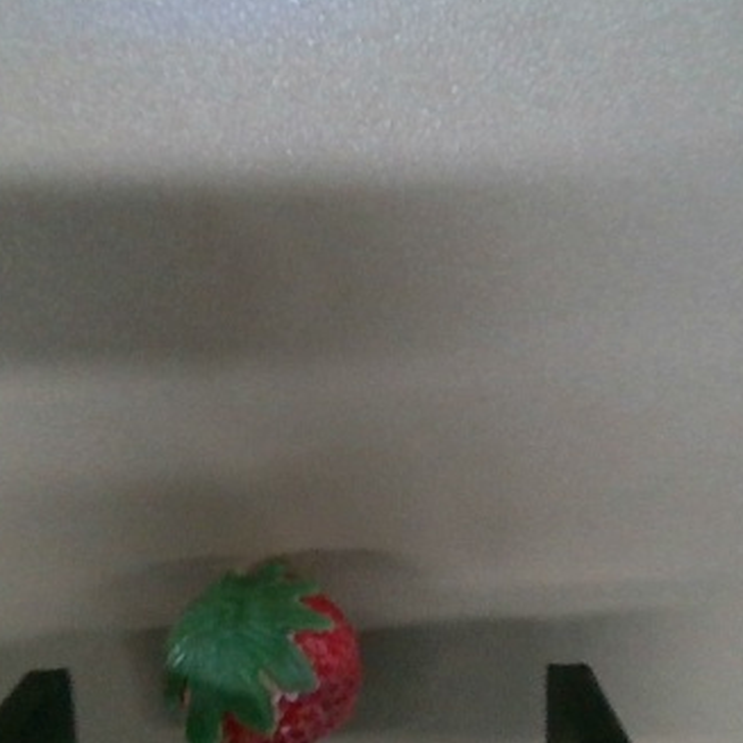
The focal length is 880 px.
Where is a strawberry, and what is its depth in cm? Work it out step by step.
Position in the image: (262, 662)
Opposite edges: (174, 695), (352, 633)
Span in the image = sqrt((352 - 174)^2 + (695 - 633)^2) = 188 px
Physical span: about 3.2 cm
Depth = focal length * physical span / span in the image = 880 * 3.2 / 188 = 15.0 cm
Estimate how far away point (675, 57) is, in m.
0.134
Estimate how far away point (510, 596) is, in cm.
15.9
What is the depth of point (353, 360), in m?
0.144
